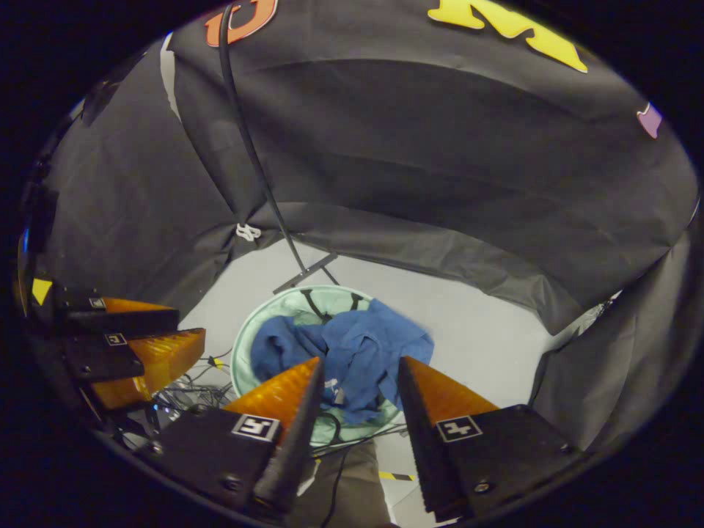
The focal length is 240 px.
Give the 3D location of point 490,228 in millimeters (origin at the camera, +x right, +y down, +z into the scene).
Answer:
(469, -140, 690)

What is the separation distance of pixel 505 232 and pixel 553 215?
195mm

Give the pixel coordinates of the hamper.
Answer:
(192, 396)

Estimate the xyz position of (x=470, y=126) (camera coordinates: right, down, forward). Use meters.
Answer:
(0.266, -0.363, 0.403)

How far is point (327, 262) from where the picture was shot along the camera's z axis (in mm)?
959

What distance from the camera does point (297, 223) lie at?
35.43 inches

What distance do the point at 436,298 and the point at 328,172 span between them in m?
0.647

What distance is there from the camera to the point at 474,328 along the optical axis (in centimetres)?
78.2

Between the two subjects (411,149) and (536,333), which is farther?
(536,333)

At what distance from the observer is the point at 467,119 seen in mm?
389

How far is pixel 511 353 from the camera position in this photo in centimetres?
70.5

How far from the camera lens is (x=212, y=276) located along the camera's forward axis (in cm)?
97.1

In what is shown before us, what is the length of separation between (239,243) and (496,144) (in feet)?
3.648

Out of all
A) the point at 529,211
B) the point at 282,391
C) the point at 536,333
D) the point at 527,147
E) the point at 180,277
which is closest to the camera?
the point at 282,391

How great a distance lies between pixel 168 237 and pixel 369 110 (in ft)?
2.893

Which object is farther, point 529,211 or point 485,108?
point 529,211

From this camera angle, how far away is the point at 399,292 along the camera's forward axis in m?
0.877

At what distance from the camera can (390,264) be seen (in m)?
0.934
